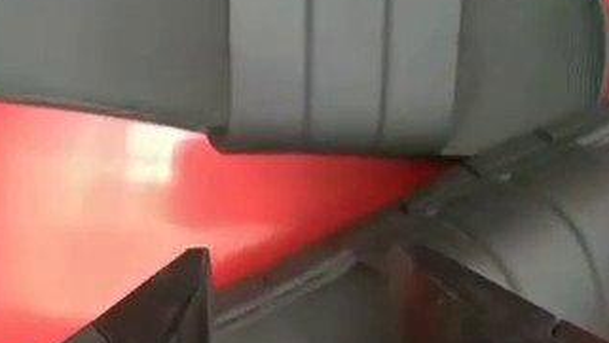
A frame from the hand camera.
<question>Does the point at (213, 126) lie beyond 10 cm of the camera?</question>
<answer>Yes</answer>
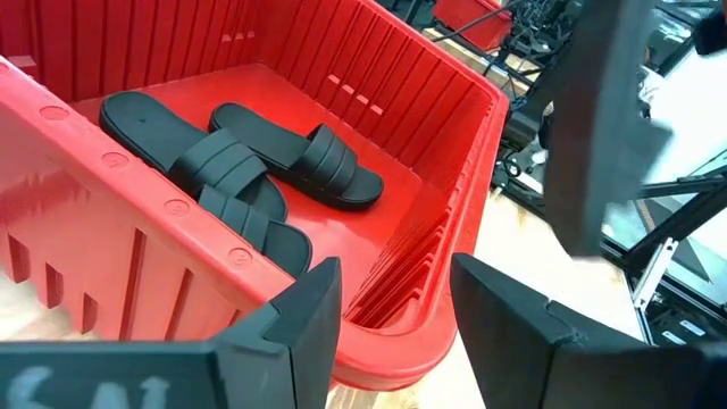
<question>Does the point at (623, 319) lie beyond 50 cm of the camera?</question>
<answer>Yes</answer>
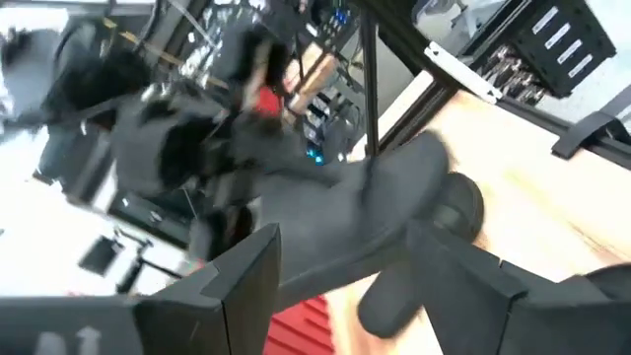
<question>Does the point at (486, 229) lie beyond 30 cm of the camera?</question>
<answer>Yes</answer>
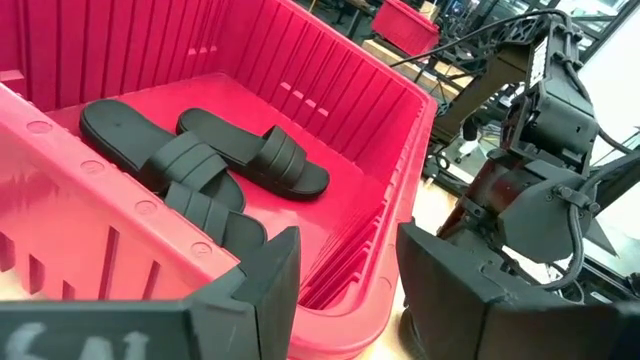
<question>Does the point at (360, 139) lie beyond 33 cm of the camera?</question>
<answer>Yes</answer>
